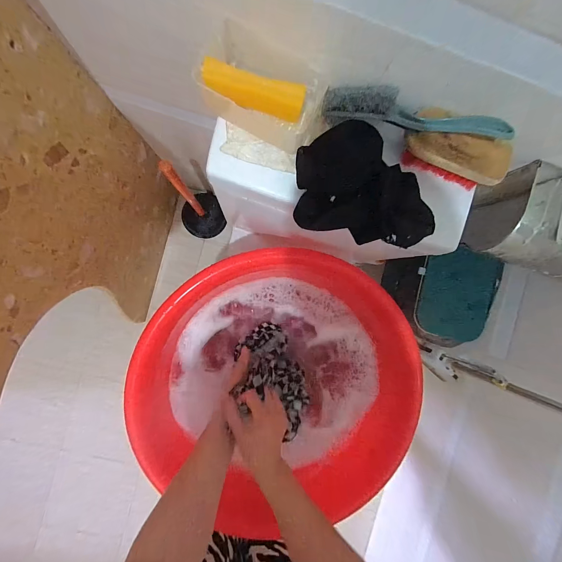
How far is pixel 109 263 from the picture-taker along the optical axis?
0.665 metres

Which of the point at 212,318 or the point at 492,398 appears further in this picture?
the point at 492,398

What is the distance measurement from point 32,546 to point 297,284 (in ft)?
5.159

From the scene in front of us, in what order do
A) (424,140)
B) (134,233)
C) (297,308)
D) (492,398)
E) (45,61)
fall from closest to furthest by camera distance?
1. (424,140)
2. (45,61)
3. (297,308)
4. (134,233)
5. (492,398)

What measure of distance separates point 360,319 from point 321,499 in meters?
0.391

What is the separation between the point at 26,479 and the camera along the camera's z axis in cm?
115.5

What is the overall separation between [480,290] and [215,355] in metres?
0.600

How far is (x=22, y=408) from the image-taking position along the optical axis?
113.7 centimetres

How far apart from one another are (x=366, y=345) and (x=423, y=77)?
1.546 feet

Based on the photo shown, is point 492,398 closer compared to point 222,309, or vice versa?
point 222,309

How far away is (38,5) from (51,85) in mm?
84

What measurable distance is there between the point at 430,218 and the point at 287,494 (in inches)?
16.61

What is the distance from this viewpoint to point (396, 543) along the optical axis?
1051mm

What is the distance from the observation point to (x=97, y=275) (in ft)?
2.055

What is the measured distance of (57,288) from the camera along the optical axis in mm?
510

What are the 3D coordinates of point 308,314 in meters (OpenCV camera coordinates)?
(0.062, 0.074, 0.609)

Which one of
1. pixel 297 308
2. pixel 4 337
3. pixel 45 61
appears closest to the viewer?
pixel 45 61

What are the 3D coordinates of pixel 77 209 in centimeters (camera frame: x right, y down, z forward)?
(-37.1, -13.1, 50.3)

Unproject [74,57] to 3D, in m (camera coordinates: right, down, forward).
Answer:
(-0.307, -0.333, 0.411)

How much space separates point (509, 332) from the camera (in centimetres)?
57.8

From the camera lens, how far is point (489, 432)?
0.842m

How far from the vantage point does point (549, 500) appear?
0.661 metres
